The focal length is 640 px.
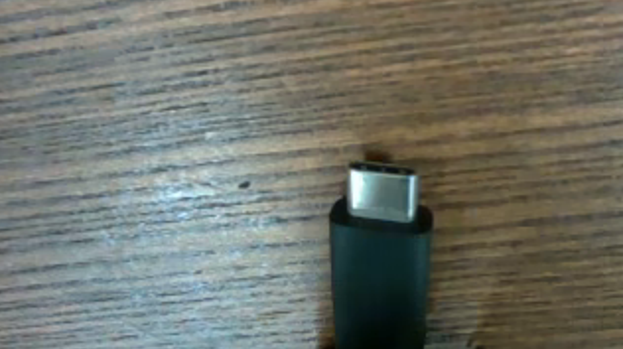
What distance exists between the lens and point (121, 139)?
7.9 centimetres

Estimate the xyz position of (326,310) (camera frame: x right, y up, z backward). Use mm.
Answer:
(2, -19, -90)

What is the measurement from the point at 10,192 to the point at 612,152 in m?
0.073

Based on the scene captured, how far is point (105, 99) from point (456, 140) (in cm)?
4.0

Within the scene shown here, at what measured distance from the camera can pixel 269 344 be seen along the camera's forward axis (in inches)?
3.71

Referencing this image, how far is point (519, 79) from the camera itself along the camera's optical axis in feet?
0.219

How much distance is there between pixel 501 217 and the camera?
77 mm

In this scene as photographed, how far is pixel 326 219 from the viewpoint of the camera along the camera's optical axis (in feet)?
0.266

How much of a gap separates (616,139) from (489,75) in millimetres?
17

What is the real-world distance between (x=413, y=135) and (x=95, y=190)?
0.040 metres

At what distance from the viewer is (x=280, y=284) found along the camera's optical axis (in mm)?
88

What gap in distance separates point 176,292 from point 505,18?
0.057 metres

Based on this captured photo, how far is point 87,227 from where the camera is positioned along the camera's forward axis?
0.285 ft

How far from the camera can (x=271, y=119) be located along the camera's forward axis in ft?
0.244

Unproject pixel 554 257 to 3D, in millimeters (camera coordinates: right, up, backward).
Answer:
(31, -11, -79)

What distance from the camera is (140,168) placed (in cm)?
8.1

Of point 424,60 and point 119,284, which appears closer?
point 424,60

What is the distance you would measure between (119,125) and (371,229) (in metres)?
0.032

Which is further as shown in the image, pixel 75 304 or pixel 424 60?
pixel 75 304

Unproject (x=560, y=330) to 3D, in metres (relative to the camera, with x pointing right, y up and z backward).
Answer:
(0.035, -0.022, -0.085)
